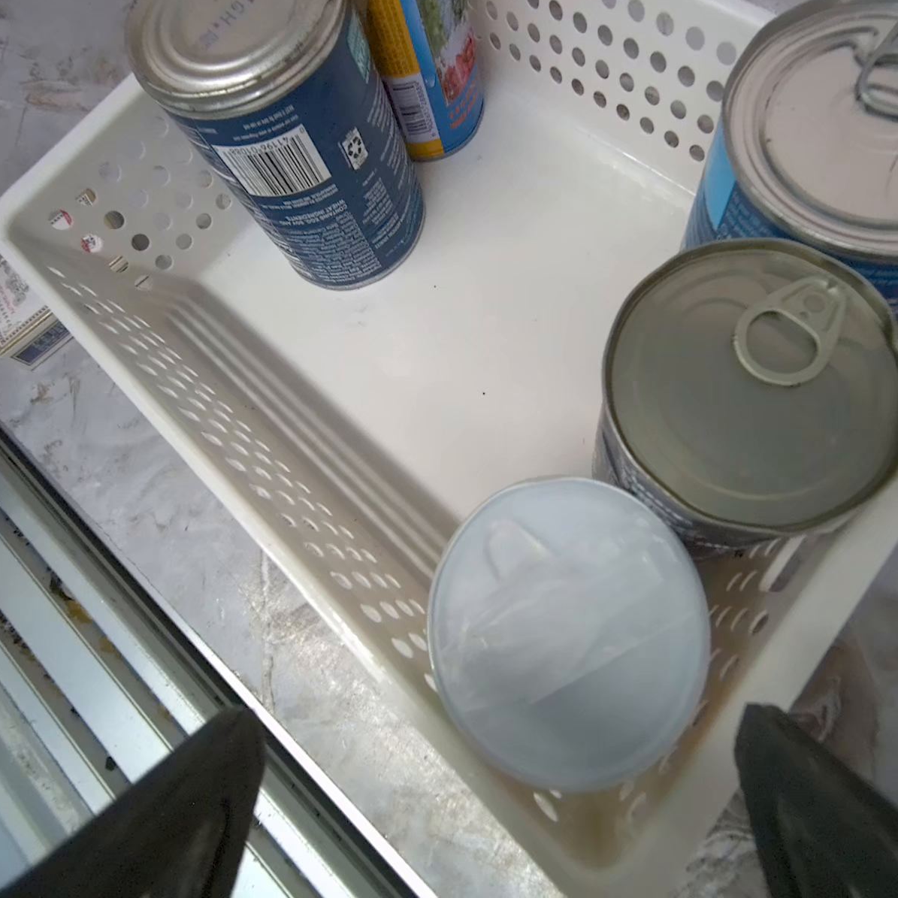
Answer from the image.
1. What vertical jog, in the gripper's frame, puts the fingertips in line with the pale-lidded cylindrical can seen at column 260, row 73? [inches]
up: 4.6 in
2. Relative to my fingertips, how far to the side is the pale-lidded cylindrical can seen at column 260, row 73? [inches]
left: 3.4 in
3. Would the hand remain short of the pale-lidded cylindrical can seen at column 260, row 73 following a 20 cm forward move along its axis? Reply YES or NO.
NO
